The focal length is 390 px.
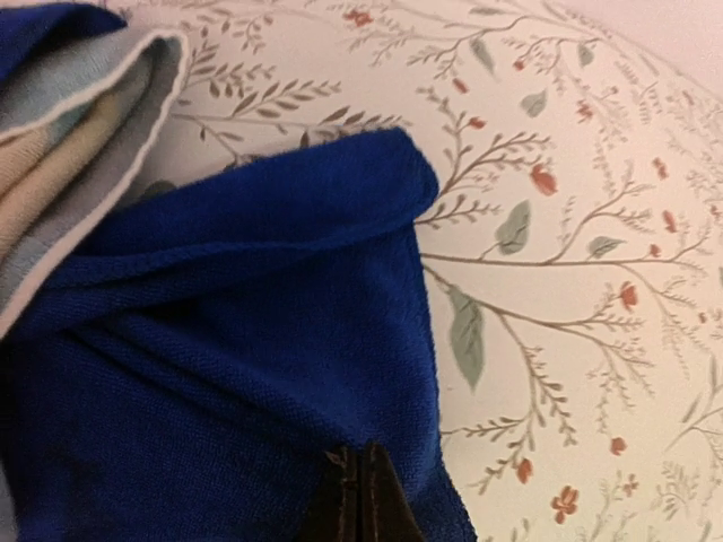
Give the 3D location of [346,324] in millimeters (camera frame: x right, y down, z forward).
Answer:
(-3, 16, 100)

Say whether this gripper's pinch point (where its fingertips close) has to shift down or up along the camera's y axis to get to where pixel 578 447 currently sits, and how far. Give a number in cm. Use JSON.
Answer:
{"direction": "down", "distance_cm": 2.8}

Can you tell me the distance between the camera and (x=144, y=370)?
8.8 centimetres

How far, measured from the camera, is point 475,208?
156mm

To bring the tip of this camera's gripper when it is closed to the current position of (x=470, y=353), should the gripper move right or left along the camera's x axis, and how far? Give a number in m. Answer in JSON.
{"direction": "right", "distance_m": 0.042}

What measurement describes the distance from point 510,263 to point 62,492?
0.18m

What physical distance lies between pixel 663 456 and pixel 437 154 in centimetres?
19.9

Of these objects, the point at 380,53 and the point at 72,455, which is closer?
the point at 72,455

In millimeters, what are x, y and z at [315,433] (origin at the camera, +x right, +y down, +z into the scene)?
(-10, 40, 86)

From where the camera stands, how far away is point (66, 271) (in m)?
0.08

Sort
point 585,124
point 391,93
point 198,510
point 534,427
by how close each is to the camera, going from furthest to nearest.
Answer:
point 585,124, point 391,93, point 534,427, point 198,510

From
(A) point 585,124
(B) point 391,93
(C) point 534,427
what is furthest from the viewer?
(A) point 585,124

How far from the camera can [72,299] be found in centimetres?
8.3

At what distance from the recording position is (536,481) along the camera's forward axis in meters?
0.13

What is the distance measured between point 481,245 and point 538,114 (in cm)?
9.1

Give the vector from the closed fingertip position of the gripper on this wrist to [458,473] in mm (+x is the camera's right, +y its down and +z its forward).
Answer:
(37, 26, 32)

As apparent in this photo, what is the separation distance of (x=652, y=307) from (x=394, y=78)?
179mm

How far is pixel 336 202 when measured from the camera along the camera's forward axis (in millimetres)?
116

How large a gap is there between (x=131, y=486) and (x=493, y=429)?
0.412ft

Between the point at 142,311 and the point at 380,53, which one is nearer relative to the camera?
the point at 142,311

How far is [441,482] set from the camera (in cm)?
9.7

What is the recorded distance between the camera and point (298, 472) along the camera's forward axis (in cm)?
8.6

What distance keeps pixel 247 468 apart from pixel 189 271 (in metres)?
0.05

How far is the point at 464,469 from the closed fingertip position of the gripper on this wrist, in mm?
57

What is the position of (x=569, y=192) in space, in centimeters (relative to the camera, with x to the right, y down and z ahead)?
(10.6, -3.6, 17.1)

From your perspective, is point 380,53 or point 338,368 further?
point 380,53

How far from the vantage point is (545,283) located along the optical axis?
154 mm
